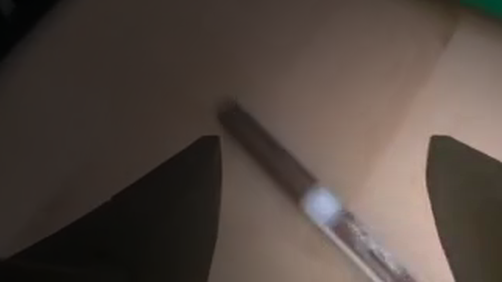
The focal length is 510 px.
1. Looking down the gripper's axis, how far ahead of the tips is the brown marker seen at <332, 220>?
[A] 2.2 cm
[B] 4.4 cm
B
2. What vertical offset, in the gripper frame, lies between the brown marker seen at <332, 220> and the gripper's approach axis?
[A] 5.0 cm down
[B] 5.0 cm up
A
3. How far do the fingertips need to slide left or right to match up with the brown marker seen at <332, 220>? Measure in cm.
0.7 cm right
